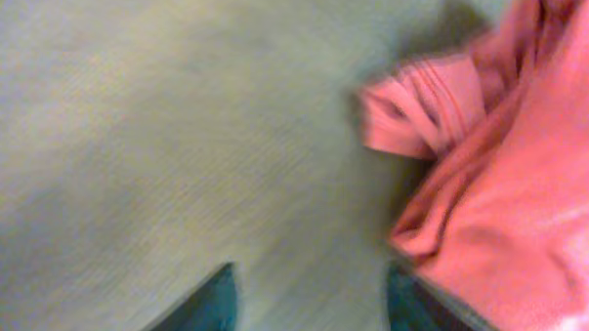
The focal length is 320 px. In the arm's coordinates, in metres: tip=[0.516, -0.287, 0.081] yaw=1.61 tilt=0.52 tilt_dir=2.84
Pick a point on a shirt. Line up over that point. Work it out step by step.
Shirt: pixel (517, 185)
Going straight down, the gripper lands at: (282, 228)
Gap right in the picture ≈ 0.117 m
Gap up in the picture ≈ 0.027 m
Picture right, in the arm's axes = (cos(yaw), sin(yaw)) = (cos(1.61), sin(1.61)) = (-0.039, 0.999)
Picture up, in the arm's axes = (-sin(yaw), cos(yaw)) = (-0.999, -0.039)
Move = gap right * picture right + gap up * picture up = 0.117 * (-0.039, 0.999) + 0.027 * (-0.999, -0.039) = (-0.032, 0.116) m
Goal = tip + move = (0.516, -0.287) + (-0.032, 0.116) = (0.484, -0.171) m
Distance to move = sqrt((-0.032)^2 + 0.116^2) = 0.120 m
Already lined up (within 0.02 m)? 0.120 >= 0.02, so no
